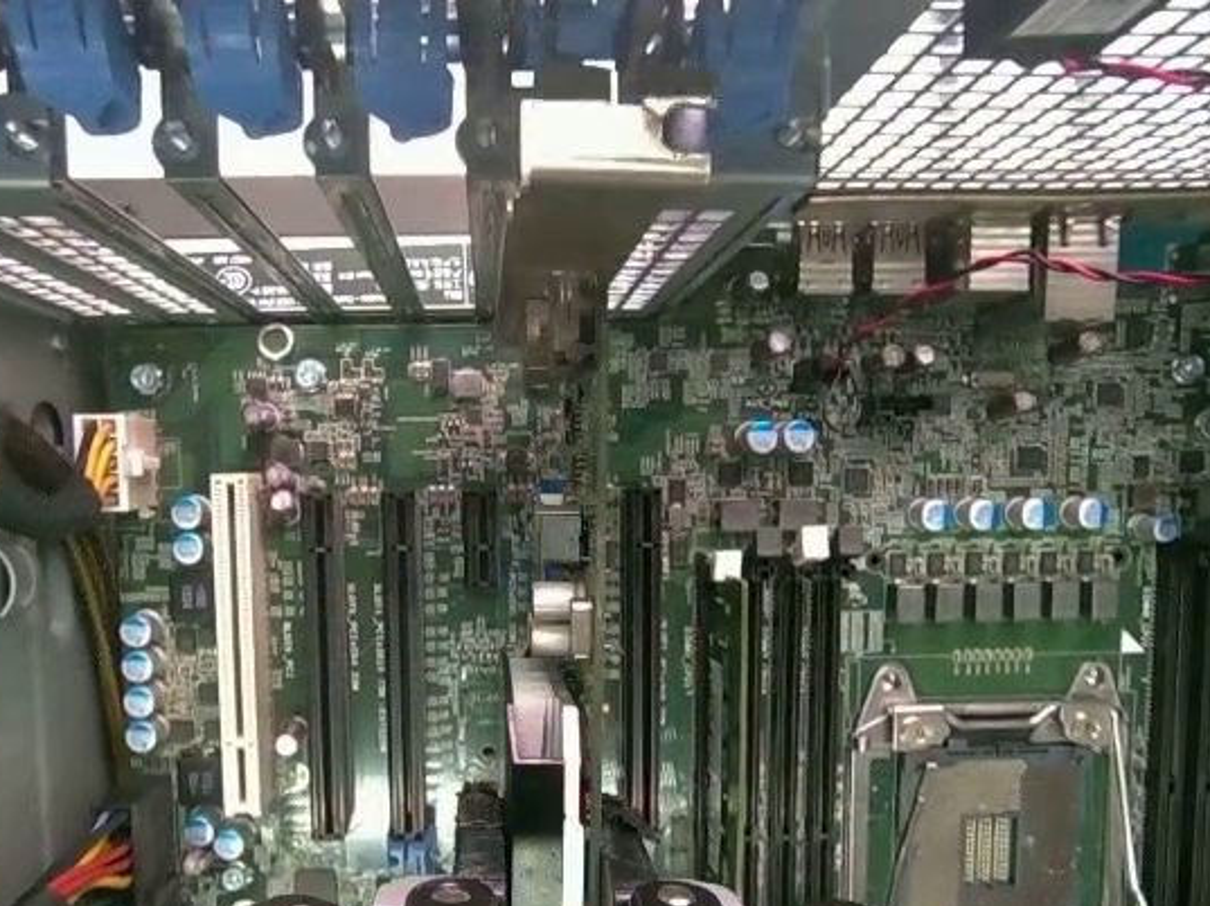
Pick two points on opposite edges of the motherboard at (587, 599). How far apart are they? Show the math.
True span ≈ 27.7 cm
Endpoints: (121, 556), (1151, 653)
Apparent span = √((1151 − 121)² + (653 − 556)²) = 1035 px
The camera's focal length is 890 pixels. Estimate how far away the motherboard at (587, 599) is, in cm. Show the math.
Distance = focal length × true span ÷ apparent span = 890 × 27.7 ÷ 1035 = 23.8 cm
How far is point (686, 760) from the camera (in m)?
0.237
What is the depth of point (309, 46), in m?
0.111
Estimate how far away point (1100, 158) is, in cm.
17.1
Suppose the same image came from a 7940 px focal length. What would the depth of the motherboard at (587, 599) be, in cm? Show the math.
Distance = focal length × true span ÷ apparent span = 7940 × 27.7 ÷ 1035 = 212.5 cm
